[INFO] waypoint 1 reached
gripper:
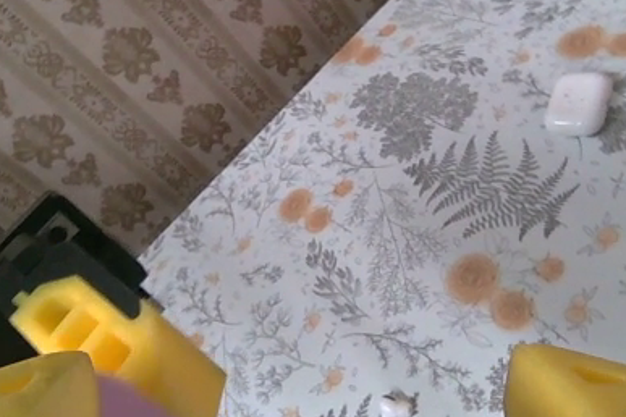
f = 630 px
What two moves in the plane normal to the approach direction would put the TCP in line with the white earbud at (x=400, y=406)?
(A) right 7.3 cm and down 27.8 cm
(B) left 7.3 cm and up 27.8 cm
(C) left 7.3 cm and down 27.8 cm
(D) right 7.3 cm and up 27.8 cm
A
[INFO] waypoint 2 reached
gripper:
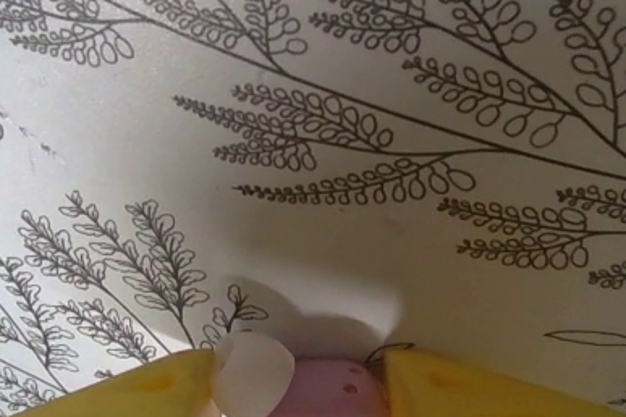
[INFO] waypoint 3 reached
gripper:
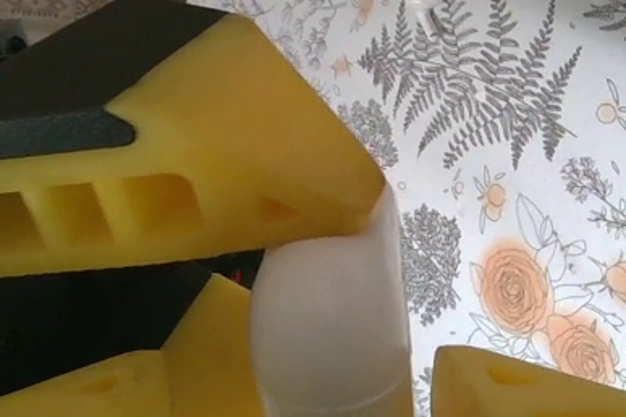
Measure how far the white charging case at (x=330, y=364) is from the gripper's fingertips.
1.3 cm
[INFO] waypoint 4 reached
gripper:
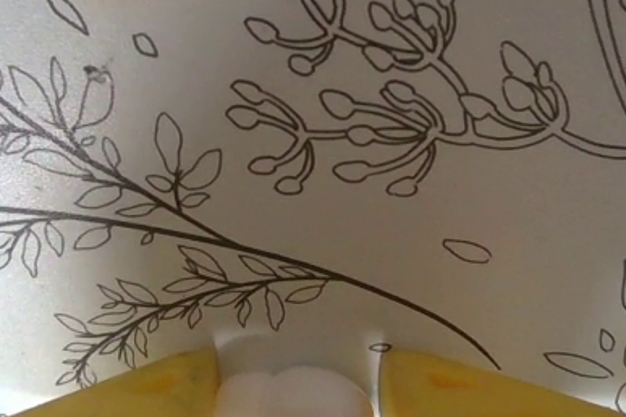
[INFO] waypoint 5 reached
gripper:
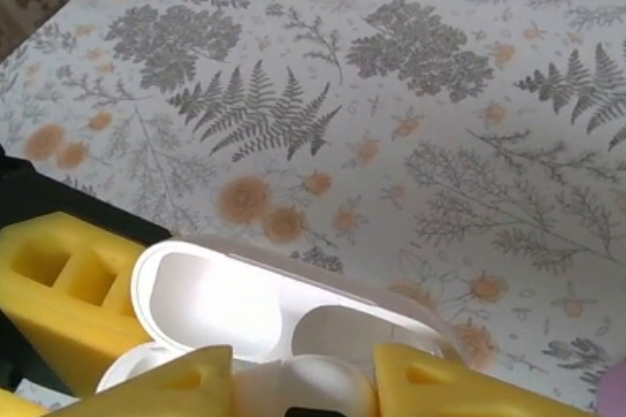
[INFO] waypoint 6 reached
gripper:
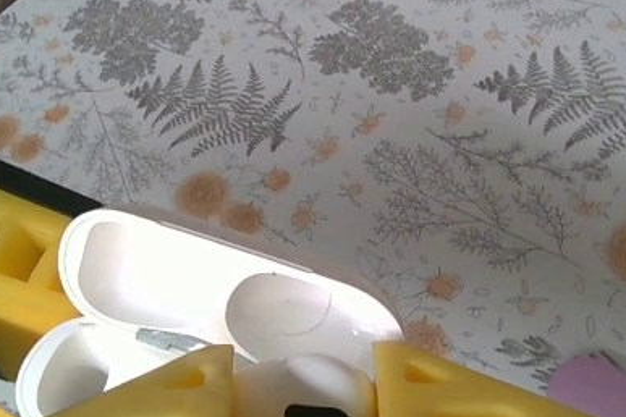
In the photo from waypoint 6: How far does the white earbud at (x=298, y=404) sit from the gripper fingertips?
1.5 cm
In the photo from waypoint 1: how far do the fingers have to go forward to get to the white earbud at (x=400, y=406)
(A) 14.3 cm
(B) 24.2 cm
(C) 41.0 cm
B
